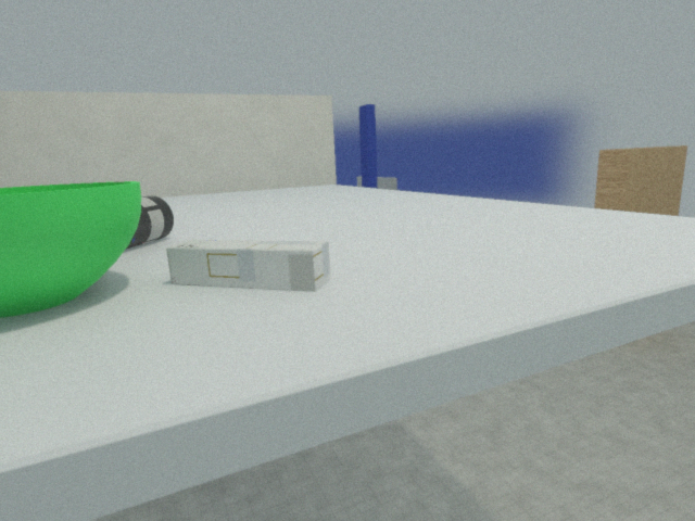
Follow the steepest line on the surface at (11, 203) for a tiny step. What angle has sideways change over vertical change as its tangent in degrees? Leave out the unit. 3
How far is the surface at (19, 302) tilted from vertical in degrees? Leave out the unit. 51
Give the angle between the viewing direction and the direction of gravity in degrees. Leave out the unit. 76
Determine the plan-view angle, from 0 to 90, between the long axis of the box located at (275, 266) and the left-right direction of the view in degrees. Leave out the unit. 17
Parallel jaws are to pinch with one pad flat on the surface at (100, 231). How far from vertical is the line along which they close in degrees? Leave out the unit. 69
